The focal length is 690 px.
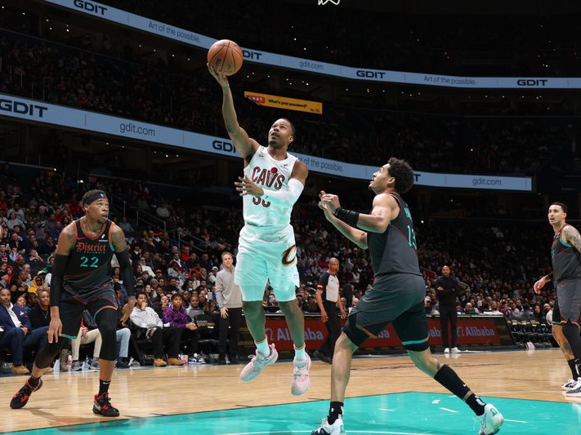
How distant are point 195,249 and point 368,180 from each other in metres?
13.1

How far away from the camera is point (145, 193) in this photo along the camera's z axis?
86.6ft

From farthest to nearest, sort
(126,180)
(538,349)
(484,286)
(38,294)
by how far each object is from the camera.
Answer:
(484,286) → (126,180) → (538,349) → (38,294)

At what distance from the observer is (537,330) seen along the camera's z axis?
23.7m

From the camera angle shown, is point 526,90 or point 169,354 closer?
point 169,354

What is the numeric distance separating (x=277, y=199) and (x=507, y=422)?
2770mm

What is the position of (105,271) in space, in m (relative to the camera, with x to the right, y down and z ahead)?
(-1.80, 0.53, 6.64)

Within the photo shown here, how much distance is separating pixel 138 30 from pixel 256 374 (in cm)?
2530

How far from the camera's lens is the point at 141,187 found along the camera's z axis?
88.1 feet

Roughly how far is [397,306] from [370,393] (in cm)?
313

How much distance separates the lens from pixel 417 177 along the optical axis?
36.5 metres

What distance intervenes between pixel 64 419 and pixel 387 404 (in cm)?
316

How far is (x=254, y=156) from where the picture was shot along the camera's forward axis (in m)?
6.41

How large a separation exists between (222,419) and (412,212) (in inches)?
1282

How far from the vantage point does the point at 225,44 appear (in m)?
6.18

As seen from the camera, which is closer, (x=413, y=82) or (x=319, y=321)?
(x=319, y=321)

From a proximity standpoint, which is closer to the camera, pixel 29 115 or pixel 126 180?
pixel 29 115

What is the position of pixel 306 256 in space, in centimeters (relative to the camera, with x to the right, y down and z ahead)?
(64, 155, 2711)

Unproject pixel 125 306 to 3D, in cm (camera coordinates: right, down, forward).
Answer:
(-153, 82, 631)

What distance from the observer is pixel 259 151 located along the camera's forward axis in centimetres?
642

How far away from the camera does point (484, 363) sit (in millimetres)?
13952

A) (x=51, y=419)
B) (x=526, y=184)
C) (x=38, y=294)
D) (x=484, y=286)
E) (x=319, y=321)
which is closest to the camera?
(x=51, y=419)

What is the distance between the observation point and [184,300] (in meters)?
15.5
